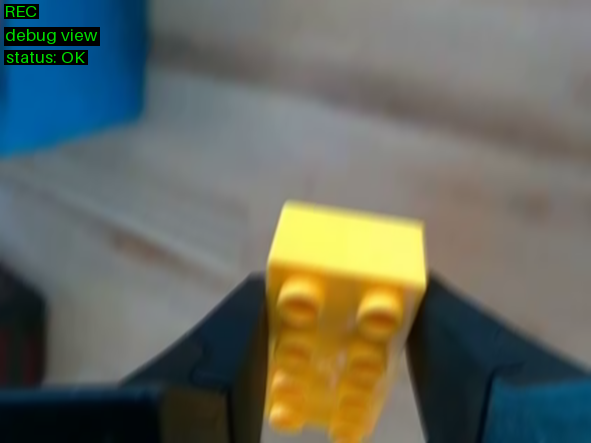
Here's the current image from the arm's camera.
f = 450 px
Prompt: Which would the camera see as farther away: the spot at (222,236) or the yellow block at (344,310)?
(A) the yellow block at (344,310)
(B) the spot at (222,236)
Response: B

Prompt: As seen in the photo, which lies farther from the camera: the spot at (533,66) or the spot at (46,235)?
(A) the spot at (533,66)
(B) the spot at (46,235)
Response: B

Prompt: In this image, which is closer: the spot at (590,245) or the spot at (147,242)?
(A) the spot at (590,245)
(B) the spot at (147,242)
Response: A

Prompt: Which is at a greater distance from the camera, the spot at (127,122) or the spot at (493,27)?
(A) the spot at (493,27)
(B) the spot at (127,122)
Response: B

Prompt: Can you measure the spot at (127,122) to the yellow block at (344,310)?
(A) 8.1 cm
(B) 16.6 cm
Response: B

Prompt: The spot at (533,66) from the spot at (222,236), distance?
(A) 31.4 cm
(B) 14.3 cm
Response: B

